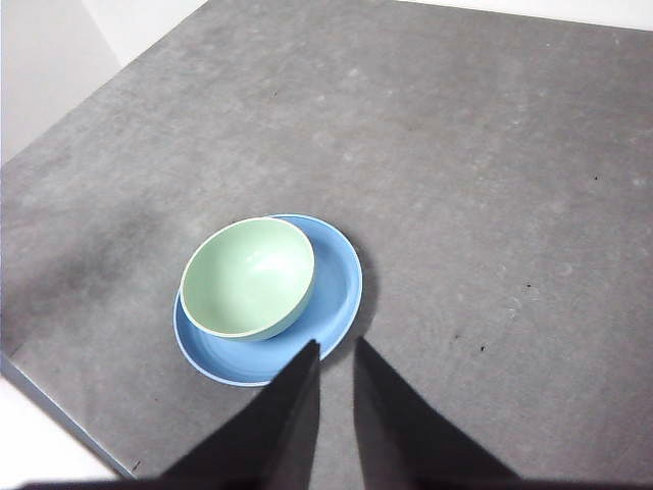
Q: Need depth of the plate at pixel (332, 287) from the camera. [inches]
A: 19.0
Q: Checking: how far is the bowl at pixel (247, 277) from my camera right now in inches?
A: 20.0
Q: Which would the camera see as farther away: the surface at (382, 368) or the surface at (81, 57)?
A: surface at (81, 57)
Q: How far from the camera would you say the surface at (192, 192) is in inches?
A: 24.4
